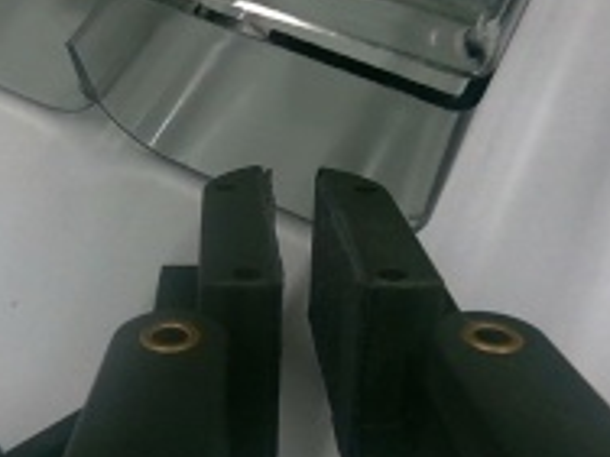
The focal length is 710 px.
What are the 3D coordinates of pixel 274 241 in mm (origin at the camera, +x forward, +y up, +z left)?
(87, -2, 4)

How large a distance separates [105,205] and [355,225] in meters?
0.056

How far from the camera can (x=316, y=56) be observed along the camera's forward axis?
0.272ft

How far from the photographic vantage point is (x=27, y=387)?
0.360 ft

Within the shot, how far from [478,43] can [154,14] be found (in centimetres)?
4.2

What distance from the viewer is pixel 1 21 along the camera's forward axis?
11.2 centimetres

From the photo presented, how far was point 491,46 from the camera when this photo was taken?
0.078m

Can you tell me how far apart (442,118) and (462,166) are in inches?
1.86

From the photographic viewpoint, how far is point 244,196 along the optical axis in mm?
97

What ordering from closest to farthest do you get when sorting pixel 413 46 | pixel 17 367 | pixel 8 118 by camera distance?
pixel 413 46 < pixel 17 367 < pixel 8 118

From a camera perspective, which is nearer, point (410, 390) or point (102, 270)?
point (410, 390)

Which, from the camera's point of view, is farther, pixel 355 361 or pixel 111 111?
pixel 111 111

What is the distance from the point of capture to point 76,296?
4.62 inches

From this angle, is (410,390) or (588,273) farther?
(588,273)

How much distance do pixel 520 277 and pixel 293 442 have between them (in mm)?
46

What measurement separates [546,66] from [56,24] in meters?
0.091

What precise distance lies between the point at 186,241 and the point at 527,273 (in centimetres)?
5.8

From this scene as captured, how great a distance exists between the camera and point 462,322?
7.7 centimetres

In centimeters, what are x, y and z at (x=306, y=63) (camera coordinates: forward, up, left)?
(8.5, 2.0, 0.0)

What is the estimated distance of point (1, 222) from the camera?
0.124 metres

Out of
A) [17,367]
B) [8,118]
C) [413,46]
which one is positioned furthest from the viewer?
[8,118]

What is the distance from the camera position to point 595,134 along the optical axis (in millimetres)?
133

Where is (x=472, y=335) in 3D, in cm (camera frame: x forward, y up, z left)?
(7.5, -1.1, -1.7)
